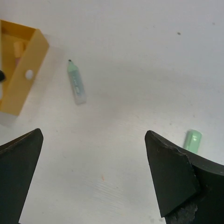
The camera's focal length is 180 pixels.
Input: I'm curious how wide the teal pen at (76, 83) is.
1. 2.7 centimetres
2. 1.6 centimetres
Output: 1. 2.7 centimetres
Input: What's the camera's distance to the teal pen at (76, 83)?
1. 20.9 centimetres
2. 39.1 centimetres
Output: 2. 39.1 centimetres
